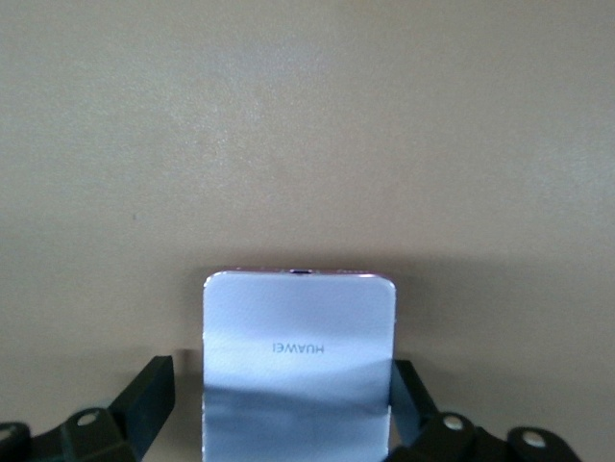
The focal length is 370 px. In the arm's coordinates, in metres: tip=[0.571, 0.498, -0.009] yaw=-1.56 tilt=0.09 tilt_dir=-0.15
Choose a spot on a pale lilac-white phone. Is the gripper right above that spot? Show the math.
Pale lilac-white phone: at (299, 366)
Going straight down, the gripper lands at: (285, 368)
Error right in the picture ≈ 0.007 m
Error up in the picture ≈ 0.011 m
Picture right, in the arm's axes = (cos(yaw), sin(yaw)) = (cos(-1.56), sin(-1.56)) = (0.011, -1.000)
Picture up, in the arm's axes = (-sin(yaw), cos(yaw)) = (1.000, 0.011)
Move = error right × picture right + error up × picture up = 0.007 × (0.011, -1.000) + 0.011 × (1.000, 0.011) = (0.011, -0.007) m
Target = tip + move = (0.571, 0.498) + (0.011, -0.007) = (0.582, 0.491) m
Distance to move = √(0.011² + (-0.007)²) = 0.013 m
Lined up (within 0.02 m)? 0.013 < 0.02, so yes
